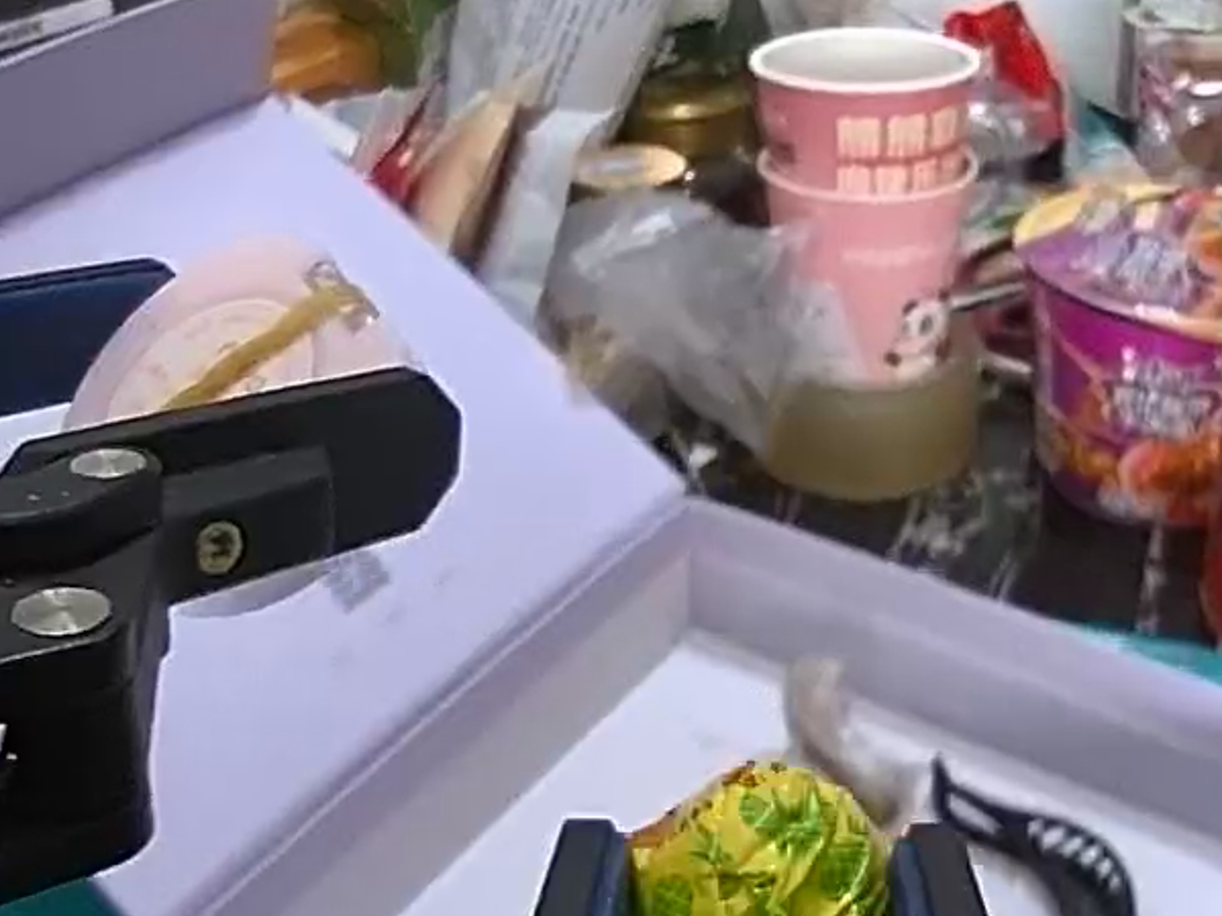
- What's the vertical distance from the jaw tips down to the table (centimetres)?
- 18.4 centimeters
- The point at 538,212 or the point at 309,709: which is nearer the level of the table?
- the point at 309,709
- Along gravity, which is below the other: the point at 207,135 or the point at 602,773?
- the point at 602,773
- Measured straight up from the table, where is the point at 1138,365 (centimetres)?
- 5.8 centimeters
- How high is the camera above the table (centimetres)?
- 29.2 centimeters
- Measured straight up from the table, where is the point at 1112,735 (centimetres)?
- 2.4 centimeters
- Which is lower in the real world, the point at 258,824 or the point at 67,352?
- the point at 258,824
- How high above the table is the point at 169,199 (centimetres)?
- 15.5 centimeters
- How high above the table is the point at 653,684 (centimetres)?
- 0.0 centimeters
